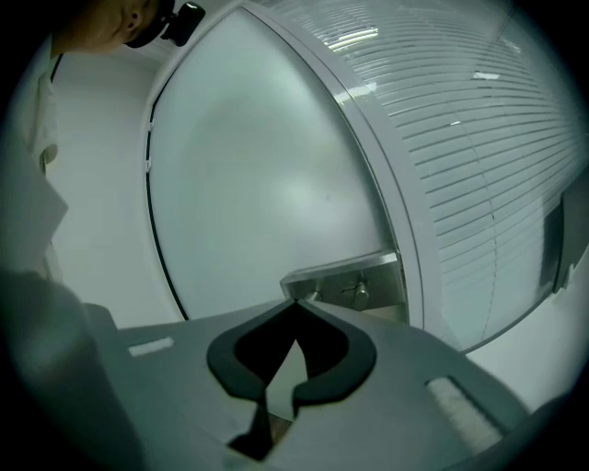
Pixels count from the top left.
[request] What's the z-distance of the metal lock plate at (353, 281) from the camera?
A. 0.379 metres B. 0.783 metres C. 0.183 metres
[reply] C.
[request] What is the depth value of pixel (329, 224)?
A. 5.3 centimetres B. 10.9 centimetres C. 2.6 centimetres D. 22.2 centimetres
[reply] D.
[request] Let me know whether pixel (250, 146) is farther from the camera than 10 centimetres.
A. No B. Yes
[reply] B.
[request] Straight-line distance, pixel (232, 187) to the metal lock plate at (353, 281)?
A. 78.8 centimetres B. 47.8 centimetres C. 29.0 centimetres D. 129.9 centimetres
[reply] C.
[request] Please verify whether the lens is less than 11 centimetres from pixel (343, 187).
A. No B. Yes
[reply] A.
